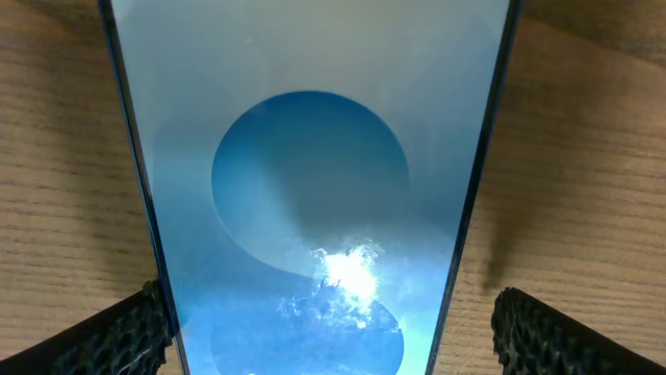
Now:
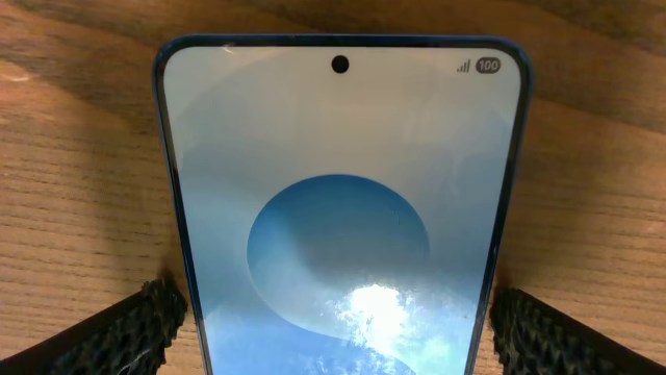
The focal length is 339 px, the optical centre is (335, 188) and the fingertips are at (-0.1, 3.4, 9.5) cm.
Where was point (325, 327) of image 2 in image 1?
[297, 265]
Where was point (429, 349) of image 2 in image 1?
[405, 287]
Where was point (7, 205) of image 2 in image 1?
out of view
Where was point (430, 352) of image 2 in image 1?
[406, 290]
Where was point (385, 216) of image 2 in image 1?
[364, 142]
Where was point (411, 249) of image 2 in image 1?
[392, 182]
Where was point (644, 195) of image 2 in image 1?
[625, 129]
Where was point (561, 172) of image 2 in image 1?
[545, 102]
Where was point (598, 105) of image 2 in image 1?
[588, 28]
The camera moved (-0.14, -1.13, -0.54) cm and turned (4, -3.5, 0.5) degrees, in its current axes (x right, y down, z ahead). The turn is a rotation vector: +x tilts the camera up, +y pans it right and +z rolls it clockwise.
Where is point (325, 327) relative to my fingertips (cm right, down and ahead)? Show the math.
Match in image 1: (297, 265)
Lens distortion: small
With the camera's turn undone = (297, 265) rotated by (-4, 3.5, -0.5) degrees = (318, 290)
Parallax in y = 290 - 327 = -37 px
Pixels from centre = 290 - 188 = 102 px
Depth = (focal length · move down - pixels from centre · move ahead) / parallax = (339 · (-1.13) - 102 · (-0.54)) / (-37) = (-383.07 - (-55.08)) / (-37) = -327.99 / (-37) = 8.9 cm
Right of the camera = (x - centre x) · depth / focal length = (325 - 335) · 8.9 / 339 = -0.3 cm
Down from the camera = (y - centre y) · depth / focal length = (327 - 188) · 8.9 / 339 = 3.6 cm
Offset = (right, down, depth) - fingertips = (-0.3, 3.6, 8.9) - (-0.1, 3.4, 9.5) = (-0.2, 0.2, -0.6) cm
Between the fingers? yes
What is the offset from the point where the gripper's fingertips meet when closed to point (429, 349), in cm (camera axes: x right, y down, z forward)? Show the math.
Match in image 1: (405, 287)
Lens distortion: small
With the camera's turn undone = (405, 287) rotated by (-4, 3.5, -0.5) degrees = (430, 314)
Parallax in y = 314 - 349 = -35 px
Pixels from centre = 314 - 188 = 126 px
Depth = (focal length · move down - pixels from centre · move ahead) / parallax = (339 · (-1.13) - 126 · (-0.54)) / (-35) = (-383.07 - (-68.04)) / (-35) = -315.03 / (-35) = 9.0 cm
Right of the camera = (x - centre x) · depth / focal length = (429 - 335) · 9.0 / 339 = 2.5 cm
Down from the camera = (y - centre y) · depth / focal length = (349 - 188) · 9.0 / 339 = 4.3 cm
Offset = (right, down, depth) - fingertips = (2.5, 4.3, 9.0) - (-0.1, 3.4, 9.5) = (2.6, 0.9, -0.5) cm
Between the fingers? maybe
